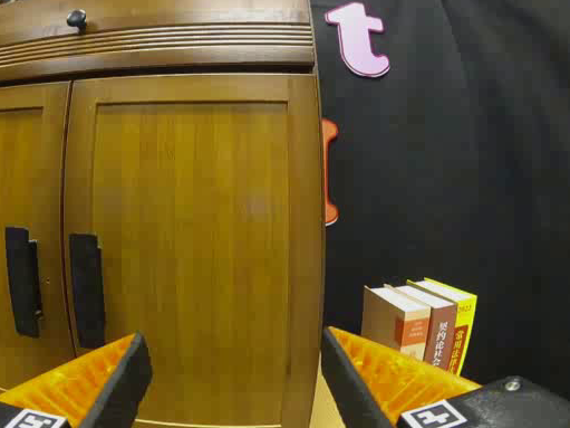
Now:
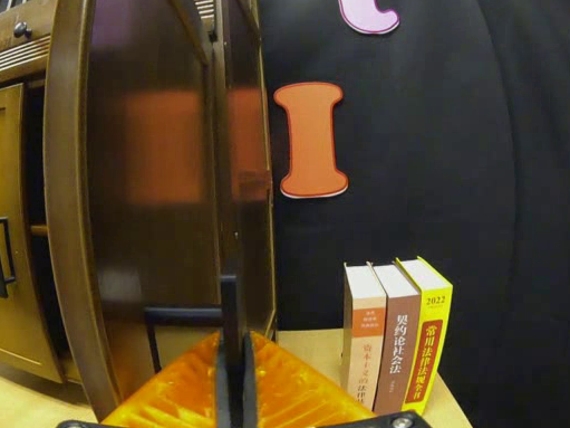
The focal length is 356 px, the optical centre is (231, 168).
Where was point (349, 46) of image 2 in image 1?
[347, 86]
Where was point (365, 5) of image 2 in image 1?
[362, 47]
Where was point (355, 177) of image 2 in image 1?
[344, 208]
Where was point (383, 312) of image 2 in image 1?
[428, 321]
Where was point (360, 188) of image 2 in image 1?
[349, 218]
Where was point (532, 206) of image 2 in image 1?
[499, 235]
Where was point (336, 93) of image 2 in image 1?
[332, 130]
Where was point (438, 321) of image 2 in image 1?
[465, 326]
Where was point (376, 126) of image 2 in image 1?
[366, 161]
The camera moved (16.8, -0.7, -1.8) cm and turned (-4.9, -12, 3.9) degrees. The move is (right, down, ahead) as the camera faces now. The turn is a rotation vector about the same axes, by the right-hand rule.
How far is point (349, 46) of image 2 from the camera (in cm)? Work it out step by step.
Same point in image 1: (347, 86)
Lens distortion: too large to triangulate
Depth by eye ≈ 79.9 cm
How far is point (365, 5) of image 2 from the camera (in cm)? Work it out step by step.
Same point in image 1: (362, 47)
Lens distortion: too large to triangulate
Depth by eye ≈ 79.1 cm
